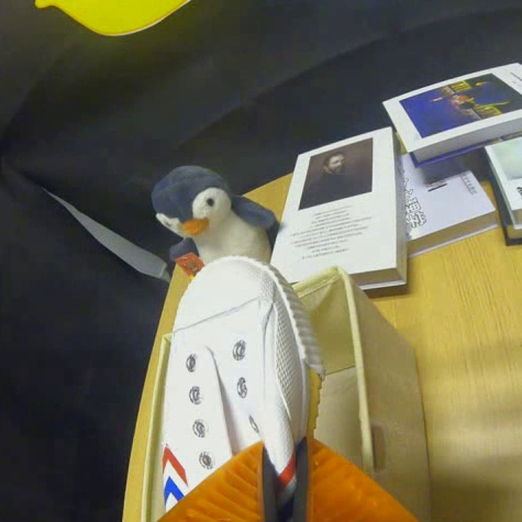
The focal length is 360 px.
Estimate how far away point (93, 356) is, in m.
0.885
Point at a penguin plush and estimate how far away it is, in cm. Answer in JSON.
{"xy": [223, 224], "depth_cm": 46.9}
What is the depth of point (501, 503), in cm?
22.9
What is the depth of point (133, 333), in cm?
101.0
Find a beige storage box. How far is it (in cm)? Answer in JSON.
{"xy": [369, 424], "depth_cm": 17.9}
